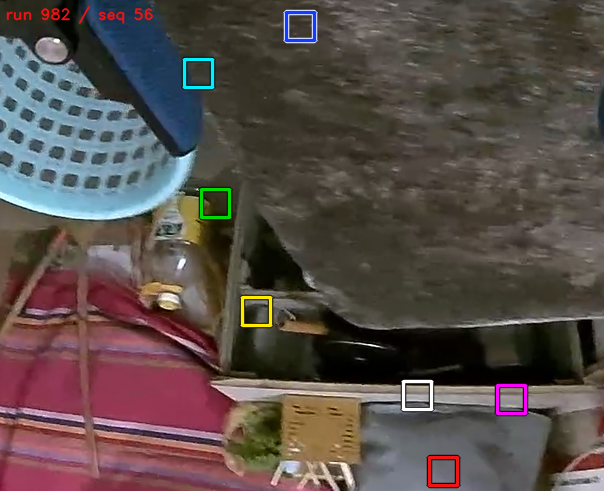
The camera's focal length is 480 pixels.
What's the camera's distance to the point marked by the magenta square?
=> 90.8 cm
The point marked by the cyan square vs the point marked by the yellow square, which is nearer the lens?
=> the point marked by the cyan square
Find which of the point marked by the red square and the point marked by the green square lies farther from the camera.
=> the point marked by the green square
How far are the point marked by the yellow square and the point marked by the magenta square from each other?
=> 57.3 cm
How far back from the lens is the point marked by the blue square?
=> 22.5 cm
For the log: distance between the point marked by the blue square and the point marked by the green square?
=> 112.5 cm
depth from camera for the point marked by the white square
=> 87.1 cm
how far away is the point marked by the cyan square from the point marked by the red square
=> 89.8 cm
